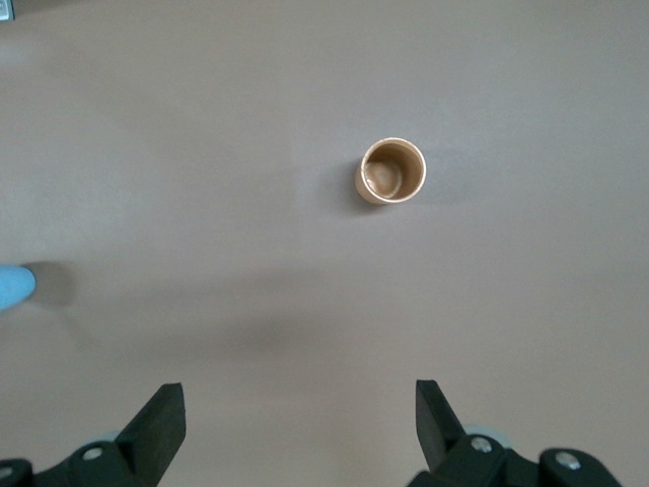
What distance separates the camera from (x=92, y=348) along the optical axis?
654 millimetres

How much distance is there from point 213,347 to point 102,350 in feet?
0.619

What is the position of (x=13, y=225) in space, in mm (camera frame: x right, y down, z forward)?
(-513, -32, 637)

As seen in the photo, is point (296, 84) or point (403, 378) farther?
point (403, 378)

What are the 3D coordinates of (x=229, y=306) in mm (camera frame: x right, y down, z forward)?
(-159, 101, 641)

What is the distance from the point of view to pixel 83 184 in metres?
0.628

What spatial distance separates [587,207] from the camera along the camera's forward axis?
611 millimetres

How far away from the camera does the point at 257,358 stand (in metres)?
0.649

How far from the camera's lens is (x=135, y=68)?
608mm

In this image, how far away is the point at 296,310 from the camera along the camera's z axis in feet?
2.097

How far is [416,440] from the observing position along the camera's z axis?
2.152 feet

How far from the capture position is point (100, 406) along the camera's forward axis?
664 millimetres

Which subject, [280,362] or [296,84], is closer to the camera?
[296,84]

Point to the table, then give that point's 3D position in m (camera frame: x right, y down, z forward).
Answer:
(300, 397), at (-0.044, 0.254, 0.654)

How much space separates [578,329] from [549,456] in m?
0.646

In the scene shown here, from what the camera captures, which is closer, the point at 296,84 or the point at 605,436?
the point at 296,84

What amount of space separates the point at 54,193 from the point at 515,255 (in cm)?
74.9

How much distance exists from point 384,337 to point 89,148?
0.563 meters
